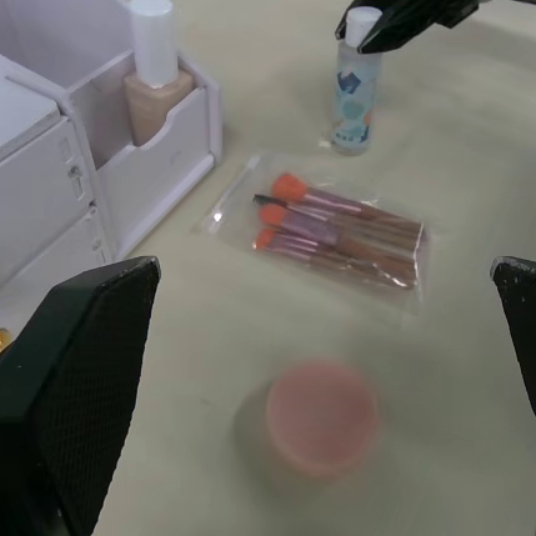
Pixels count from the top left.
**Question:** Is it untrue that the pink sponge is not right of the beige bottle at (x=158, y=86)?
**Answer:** yes

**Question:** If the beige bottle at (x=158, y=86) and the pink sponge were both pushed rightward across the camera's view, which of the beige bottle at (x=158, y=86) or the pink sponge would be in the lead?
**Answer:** the pink sponge

